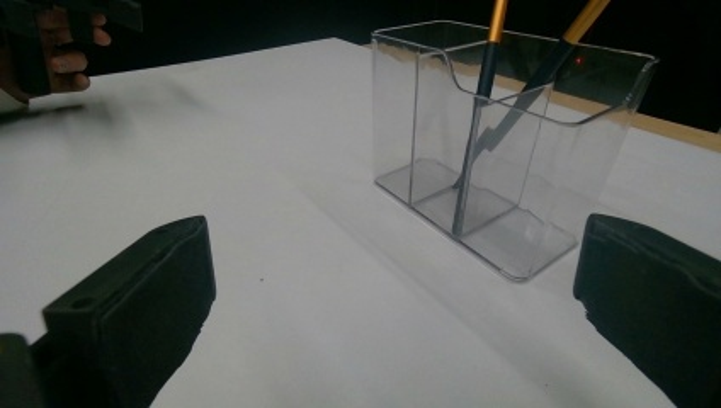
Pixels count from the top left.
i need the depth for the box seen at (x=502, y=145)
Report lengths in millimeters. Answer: 162
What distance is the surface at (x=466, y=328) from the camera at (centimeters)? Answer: 16.7
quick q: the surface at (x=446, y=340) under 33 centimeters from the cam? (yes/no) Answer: Yes.
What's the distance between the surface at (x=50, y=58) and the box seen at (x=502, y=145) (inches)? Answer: 17.9
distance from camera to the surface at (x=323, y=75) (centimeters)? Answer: 49.3
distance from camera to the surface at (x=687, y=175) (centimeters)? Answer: 26.8
